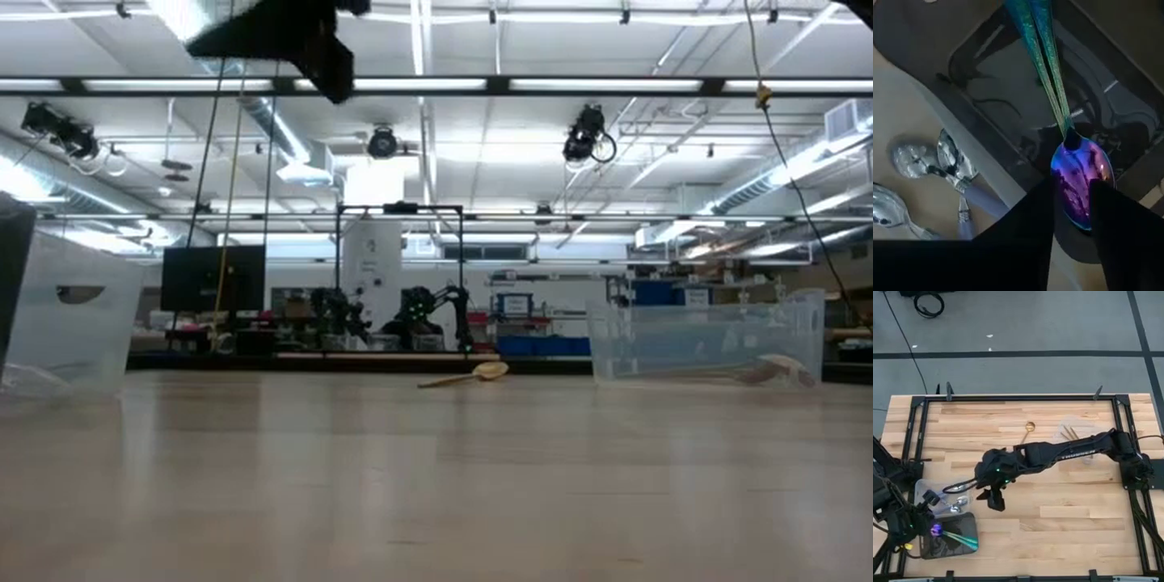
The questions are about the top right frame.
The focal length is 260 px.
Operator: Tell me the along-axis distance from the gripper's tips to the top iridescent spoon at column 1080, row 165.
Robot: 5.2 centimetres
